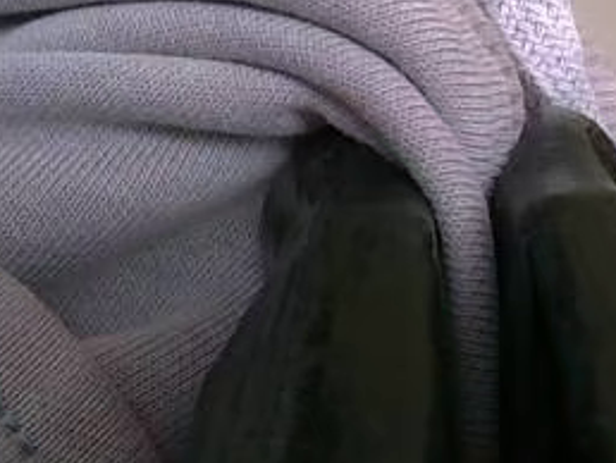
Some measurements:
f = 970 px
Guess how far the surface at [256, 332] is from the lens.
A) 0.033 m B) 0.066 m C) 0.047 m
B
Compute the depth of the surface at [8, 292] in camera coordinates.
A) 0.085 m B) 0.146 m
A
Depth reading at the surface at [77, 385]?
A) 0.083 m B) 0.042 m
A
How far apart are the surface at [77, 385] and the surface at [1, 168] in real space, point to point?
0.022 m
